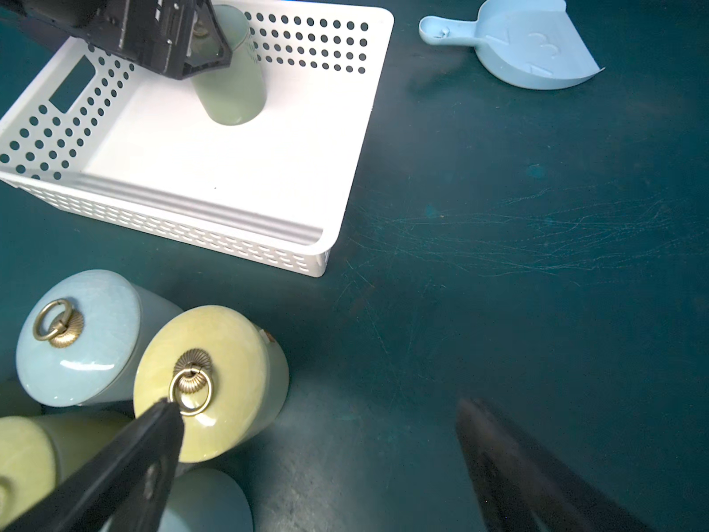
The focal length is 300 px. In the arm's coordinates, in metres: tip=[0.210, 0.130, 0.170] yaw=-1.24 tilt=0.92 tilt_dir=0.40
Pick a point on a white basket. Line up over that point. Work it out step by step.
White basket: pixel (244, 191)
Going straight down, the gripper lands at: (331, 415)
Offset right in the image ≈ -0.095 m
Offset up in the image ≈ 0.207 m
Image right, in the arm's axes = (cos(yaw), sin(yaw)) = (cos(-1.24), sin(-1.24)) = (0.325, -0.946)
Image up, in the arm's axes = (-sin(yaw), cos(yaw)) = (0.946, 0.325)
Move = offset right × image right + offset up × image up = -0.095 × (0.325, -0.946) + 0.207 × (0.946, 0.325) = (0.165, 0.157) m
New position = tip + move = (0.210, 0.130) + (0.165, 0.157) = (0.375, 0.287) m
Distance to move = √(0.165² + 0.157²) = 0.228 m
Lined up before the move (within 0.02 m)? 0.228 ≥ 0.02, so no
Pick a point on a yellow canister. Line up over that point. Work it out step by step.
Yellow canister: pixel (214, 362)
Going straight down, the gripper lands at: (331, 415)
Offset right in the image ≈ -0.066 m
Offset up in the image ≈ 0.026 m
Image right, in the arm's axes = (cos(yaw), sin(yaw)) = (cos(-1.24), sin(-1.24)) = (0.325, -0.946)
Image up, in the arm's axes = (-sin(yaw), cos(yaw)) = (0.946, 0.325)
Move = offset right × image right + offset up × image up = -0.066 × (0.325, -0.946) + 0.026 × (0.946, 0.325) = (0.003, 0.071) m
New position = tip + move = (0.210, 0.130) + (0.003, 0.071) = (0.213, 0.201) m
Distance to move = √(0.003² + 0.071²) = 0.071 m
Lined up before the move (within 0.02 m)? 0.071 ≥ 0.02, so no
